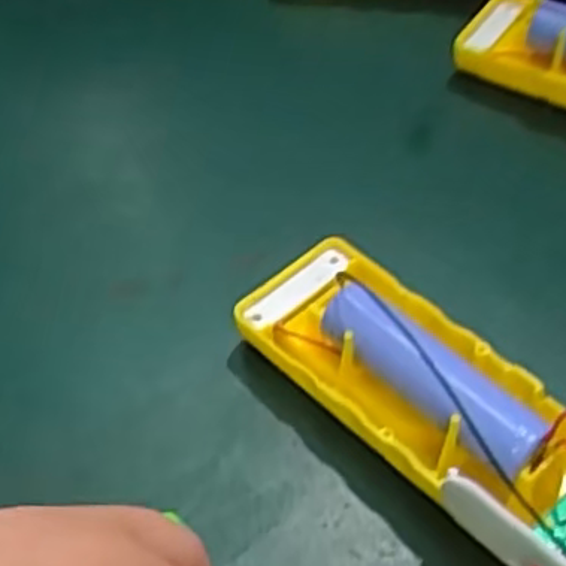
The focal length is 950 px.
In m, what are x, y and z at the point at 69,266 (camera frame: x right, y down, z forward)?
(-0.068, -0.005, 0.300)

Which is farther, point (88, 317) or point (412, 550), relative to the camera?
point (88, 317)

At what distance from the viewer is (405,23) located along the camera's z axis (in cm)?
37.0

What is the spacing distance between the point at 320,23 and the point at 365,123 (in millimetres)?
59

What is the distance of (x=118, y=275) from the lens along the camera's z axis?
0.30 meters

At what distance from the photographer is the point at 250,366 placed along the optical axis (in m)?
0.28

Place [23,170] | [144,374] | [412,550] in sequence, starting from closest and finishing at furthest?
[412,550] → [144,374] → [23,170]

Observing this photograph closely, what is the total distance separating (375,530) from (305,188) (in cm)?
12.3

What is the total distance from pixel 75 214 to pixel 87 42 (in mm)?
83

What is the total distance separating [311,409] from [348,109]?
12.5cm

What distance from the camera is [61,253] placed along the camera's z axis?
30.3cm

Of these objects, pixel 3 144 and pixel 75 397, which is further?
pixel 3 144

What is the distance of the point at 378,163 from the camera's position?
329mm

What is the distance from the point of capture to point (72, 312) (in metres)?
0.29

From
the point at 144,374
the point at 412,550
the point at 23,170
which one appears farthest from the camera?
the point at 23,170

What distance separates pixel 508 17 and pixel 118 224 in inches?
6.65

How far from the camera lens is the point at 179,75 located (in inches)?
13.65

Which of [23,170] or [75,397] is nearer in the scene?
[75,397]

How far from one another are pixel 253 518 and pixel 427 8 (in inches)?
8.60

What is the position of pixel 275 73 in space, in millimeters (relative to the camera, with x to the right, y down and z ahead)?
(-3, -78, 351)

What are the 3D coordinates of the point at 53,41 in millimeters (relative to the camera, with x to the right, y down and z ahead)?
(-89, -94, 362)

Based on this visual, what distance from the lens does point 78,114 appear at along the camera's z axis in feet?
1.11

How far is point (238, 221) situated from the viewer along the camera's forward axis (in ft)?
1.03
